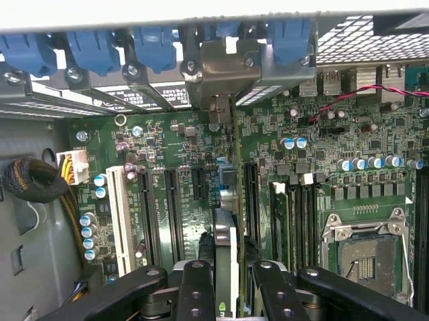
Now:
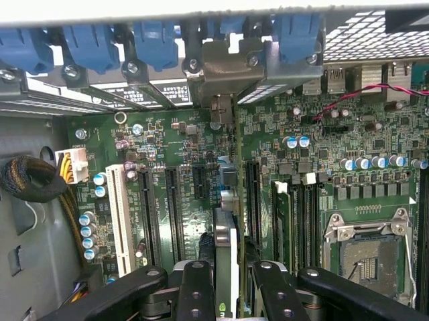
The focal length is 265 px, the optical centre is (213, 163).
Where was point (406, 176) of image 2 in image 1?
[402, 176]
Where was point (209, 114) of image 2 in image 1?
[208, 116]
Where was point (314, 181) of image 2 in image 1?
[311, 181]
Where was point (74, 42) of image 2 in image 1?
[77, 46]
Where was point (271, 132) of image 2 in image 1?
[269, 133]
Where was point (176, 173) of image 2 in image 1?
[175, 174]
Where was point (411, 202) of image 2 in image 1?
[407, 202]
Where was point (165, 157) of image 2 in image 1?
[164, 158]
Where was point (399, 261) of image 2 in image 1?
[396, 261]
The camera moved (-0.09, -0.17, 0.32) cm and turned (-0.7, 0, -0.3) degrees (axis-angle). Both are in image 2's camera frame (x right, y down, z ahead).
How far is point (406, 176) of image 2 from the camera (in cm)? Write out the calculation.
Match in image 1: (402, 176)
Lens distortion: small
Without the rotation = (402, 176) rotated by (0.7, 0, 0.3) degrees = (402, 174)
Disparity in x = 402 - 406 = -4 px, too small to triangulate
Depth by eye ~ 21.3 cm
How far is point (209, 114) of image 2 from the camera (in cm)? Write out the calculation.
Match in image 1: (208, 116)
Lens distortion: small
Without the rotation = (208, 116) rotated by (0.7, 0, 0.3) degrees = (208, 113)
Disparity in x = 208 - 209 = -1 px, too small to triangulate
Depth by eye ~ 19.9 cm
